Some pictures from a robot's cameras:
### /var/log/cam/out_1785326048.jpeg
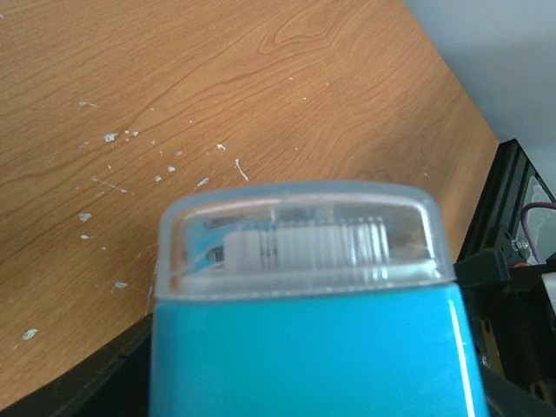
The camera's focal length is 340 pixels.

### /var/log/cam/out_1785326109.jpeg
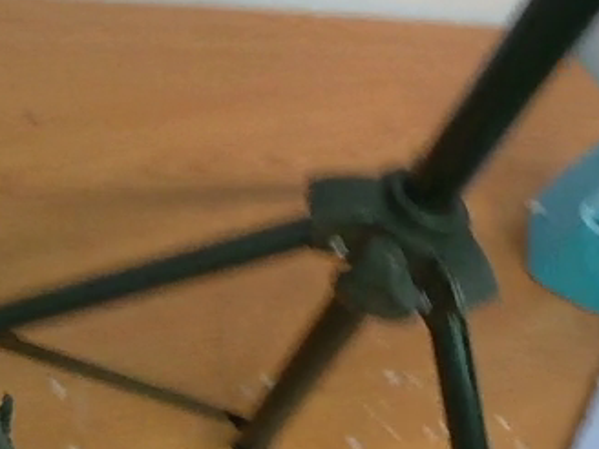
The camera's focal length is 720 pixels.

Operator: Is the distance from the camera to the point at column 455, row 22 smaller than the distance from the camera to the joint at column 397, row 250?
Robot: No.
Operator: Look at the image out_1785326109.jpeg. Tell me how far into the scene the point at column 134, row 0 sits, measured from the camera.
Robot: 24.1 inches.
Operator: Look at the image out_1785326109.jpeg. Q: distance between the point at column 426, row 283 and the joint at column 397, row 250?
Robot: 0.5 inches.
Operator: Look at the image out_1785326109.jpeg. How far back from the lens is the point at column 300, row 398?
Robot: 12.2 inches.
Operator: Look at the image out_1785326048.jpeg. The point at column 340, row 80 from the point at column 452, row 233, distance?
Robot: 8.8 inches.
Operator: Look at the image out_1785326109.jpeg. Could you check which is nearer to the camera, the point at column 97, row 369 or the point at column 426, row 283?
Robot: The point at column 426, row 283.
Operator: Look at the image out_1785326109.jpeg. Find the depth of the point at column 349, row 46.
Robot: 27.1 inches.
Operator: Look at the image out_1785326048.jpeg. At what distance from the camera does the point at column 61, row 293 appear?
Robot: 7.4 inches.
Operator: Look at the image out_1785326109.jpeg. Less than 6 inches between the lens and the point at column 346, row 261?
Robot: No.
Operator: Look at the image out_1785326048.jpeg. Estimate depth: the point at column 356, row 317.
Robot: 2.4 inches.
